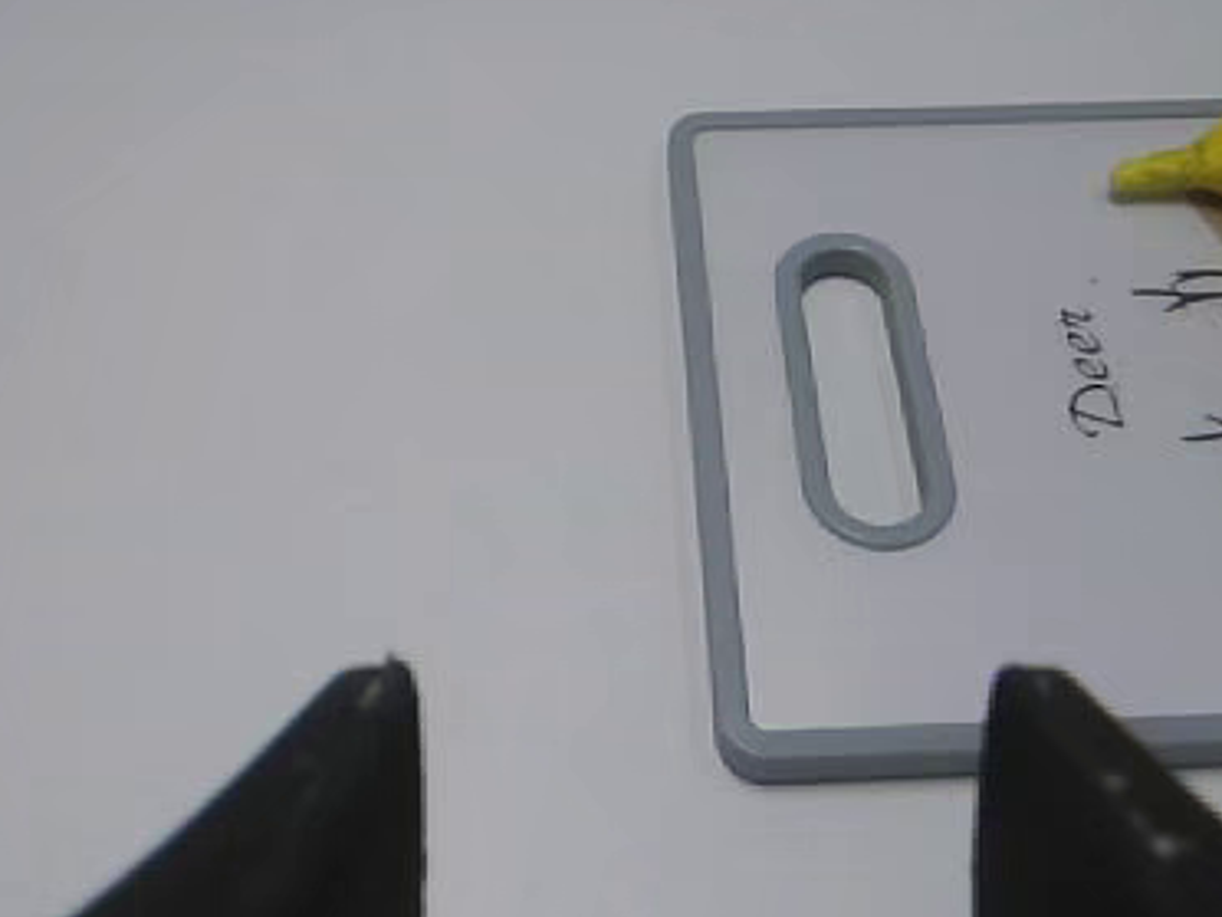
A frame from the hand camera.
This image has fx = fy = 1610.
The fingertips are 0.237 m off the work surface.
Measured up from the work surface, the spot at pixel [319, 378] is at 0.000 m.
